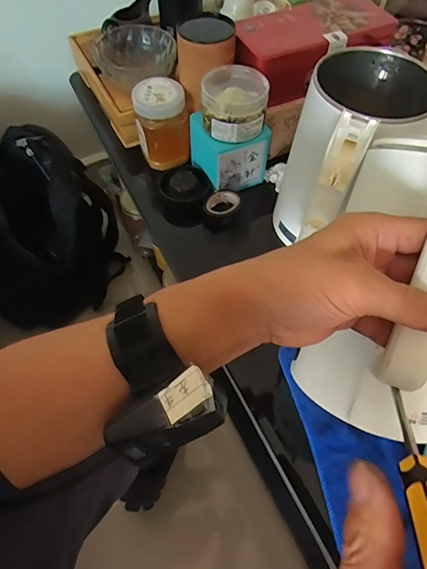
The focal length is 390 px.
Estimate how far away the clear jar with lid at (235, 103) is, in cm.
49.3
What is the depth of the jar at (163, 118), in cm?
56.4
